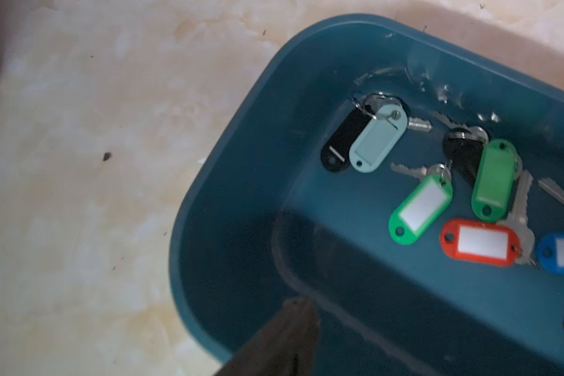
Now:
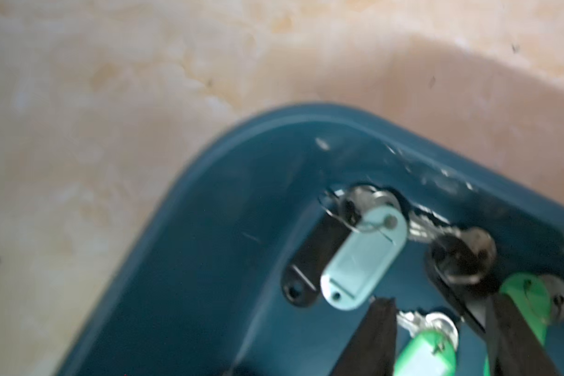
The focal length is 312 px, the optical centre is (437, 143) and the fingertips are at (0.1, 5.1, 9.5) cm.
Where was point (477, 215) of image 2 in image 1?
[457, 109]
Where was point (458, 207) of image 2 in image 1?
[444, 105]
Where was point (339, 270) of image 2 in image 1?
[361, 146]
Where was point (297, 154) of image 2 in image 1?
[339, 61]
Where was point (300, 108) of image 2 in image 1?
[349, 20]
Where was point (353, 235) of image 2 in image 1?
[372, 121]
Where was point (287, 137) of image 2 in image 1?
[338, 42]
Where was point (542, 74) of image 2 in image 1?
[500, 22]
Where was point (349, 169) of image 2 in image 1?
[368, 81]
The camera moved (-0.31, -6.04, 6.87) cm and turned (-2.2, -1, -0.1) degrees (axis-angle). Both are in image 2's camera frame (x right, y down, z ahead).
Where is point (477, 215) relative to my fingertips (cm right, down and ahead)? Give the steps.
In image 1: (457, 109)
Lens distortion: small
Without the rotation = (457, 109) rotated by (2.2, 1, 0.1) degrees = (463, 97)
Shift in y = 97 - 215 = -118 px
Pixels from centre = 97 - 143 = -46 px
Depth = (focal length · move down - pixels from centre · move ahead) / shift = (312 · (-6.04) - (-46) · 6.87) / (-118) = (-1884.48 - (-316.02)) / (-118) = -1568.46 / (-118) = 13.3 cm
Right of the camera ≈ 1.7 cm
Down from the camera ≈ 2.8 cm
From the fingertips = (right, down, depth) - fingertips = (1.7, 2.8, 13.3) - (0.1, 5.1, 9.5) = (1.6, -2.3, 3.8) cm
Is that point where the fingertips would close? no
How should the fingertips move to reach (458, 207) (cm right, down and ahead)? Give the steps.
In image 1: (444, 105)
Lens distortion: small
Without the rotation = (444, 105) rotated by (2.2, 1, 0.1) degrees = (450, 93)
Shift in y = 93 - 207 = -114 px
Pixels from centre = 93 - 143 = -50 px
Depth = (focal length · move down - pixels from centre · move ahead) / shift = (312 · (-6.04) - (-50) · 6.87) / (-114) = (-1884.48 - (-343.5)) / (-114) = -1540.98 / (-114) = 13.5 cm
Right of the camera ≈ 0.9 cm
Down from the camera ≈ 2.6 cm
From the fingertips = (right, down, depth) - fingertips = (0.9, 2.6, 13.5) - (0.1, 5.1, 9.5) = (0.8, -2.5, 4.0) cm
Is that point where the fingertips would close? no
